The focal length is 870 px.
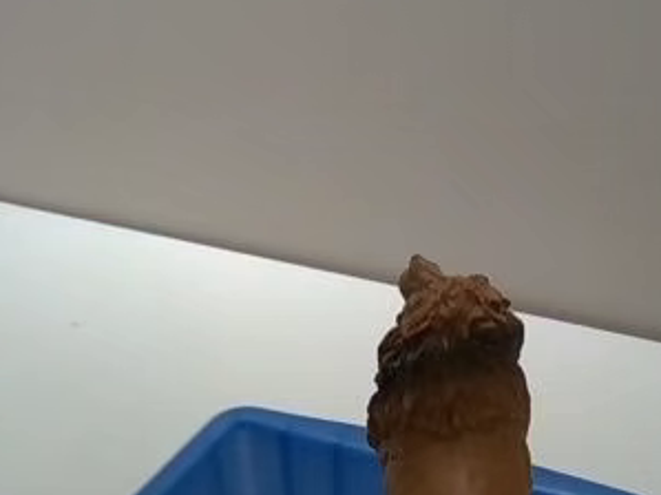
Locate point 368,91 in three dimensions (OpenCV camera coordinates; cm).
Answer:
(2.5, -9.8, 56.6)

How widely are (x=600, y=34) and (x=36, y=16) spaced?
41.3cm

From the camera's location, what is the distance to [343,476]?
0.338 m

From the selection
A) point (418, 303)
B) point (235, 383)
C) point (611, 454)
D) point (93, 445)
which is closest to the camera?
point (418, 303)

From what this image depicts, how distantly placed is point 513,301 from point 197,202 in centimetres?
25.1

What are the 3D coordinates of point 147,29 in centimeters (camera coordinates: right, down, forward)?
(-12.4, -14.8, 63.1)

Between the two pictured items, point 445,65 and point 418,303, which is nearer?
point 418,303

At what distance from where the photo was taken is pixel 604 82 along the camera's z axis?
488 millimetres

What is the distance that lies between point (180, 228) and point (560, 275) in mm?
298

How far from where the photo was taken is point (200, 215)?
67.4cm

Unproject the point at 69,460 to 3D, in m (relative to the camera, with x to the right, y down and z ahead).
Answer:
(-0.131, 0.109, 0.451)

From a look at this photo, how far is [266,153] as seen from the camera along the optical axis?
0.623 m

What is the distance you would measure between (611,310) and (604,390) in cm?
7.8

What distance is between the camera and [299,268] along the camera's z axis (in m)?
0.632

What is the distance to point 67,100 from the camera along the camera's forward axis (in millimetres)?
693

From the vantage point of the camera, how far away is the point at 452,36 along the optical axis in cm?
52.4

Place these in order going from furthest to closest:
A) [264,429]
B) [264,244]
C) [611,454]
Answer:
[264,244] > [611,454] > [264,429]

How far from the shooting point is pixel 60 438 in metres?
0.467

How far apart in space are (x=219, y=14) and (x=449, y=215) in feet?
0.657

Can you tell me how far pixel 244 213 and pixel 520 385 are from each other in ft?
1.637

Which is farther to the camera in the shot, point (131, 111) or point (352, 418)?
point (131, 111)

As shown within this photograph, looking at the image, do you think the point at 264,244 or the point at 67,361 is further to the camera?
the point at 264,244

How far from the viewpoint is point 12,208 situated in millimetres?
738
